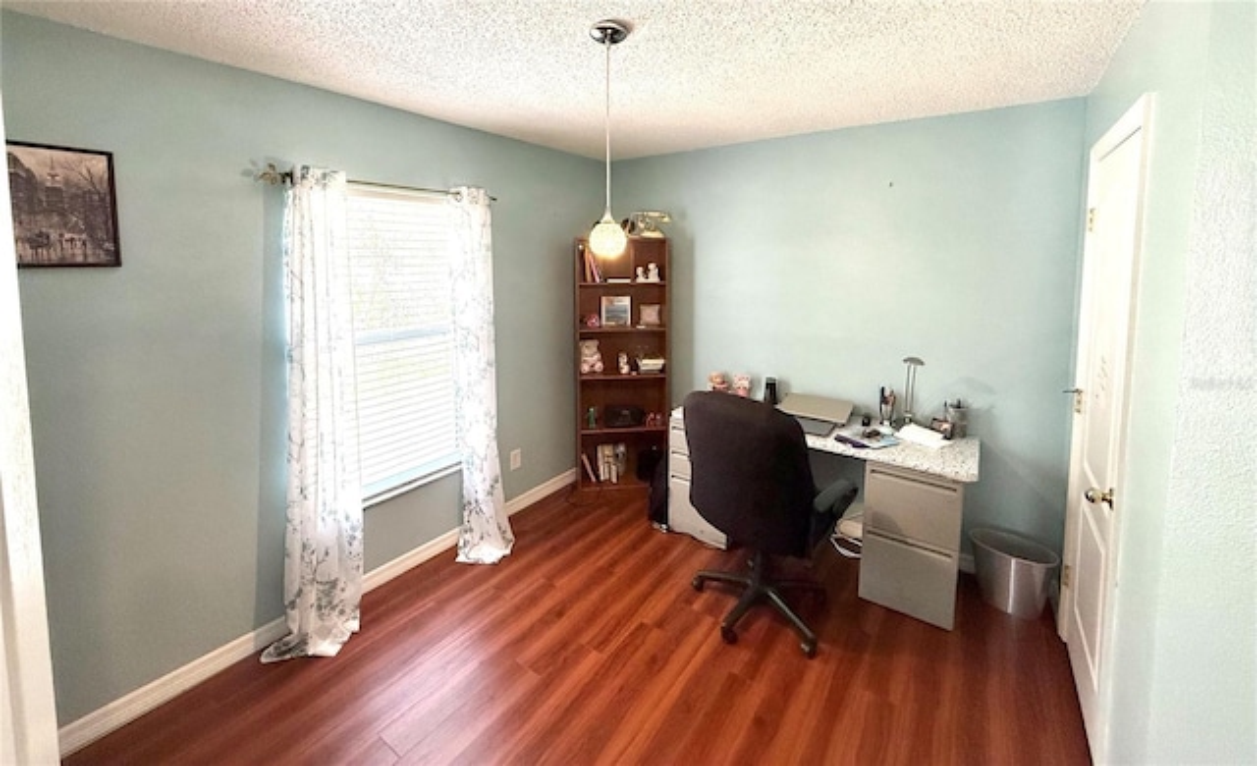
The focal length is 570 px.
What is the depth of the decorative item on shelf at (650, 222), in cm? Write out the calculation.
Opposite edges: (629, 219), (671, 221)
Actual size: about 27.9 cm
Size in pixels = sqrt((671 - 629)^2 + (221 - 219)^2) = 42 px
Distance from the camera = focal length * actual size / size in pixels = 570 * 27.9 / 42 = 378.6 cm
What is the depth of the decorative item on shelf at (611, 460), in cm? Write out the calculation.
Opposite edges: (611, 443), (611, 484)
Actual size: about 27.9 cm
Size in pixels = 484 - 443 = 41 px
Distance from the camera = focal length * actual size / size in pixels = 570 * 27.9 / 41 = 387.9 cm
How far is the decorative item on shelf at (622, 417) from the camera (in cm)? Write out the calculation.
Opposite edges: (603, 415), (645, 415)
Actual size: about 28.6 cm
Size in pixels = 645 - 603 = 42 px
Distance from the camera = focal length * actual size / size in pixels = 570 * 28.6 / 42 = 388.1 cm
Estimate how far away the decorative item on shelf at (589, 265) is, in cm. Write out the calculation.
Opposite edges: (582, 241), (595, 283)
Actual size: about 28.4 cm
Size in pixels = sqrt((595 - 582)^2 + (283 - 241)^2) = 44 px
Distance from the camera = focal length * actual size / size in pixels = 570 * 28.4 / 44 = 367.9 cm
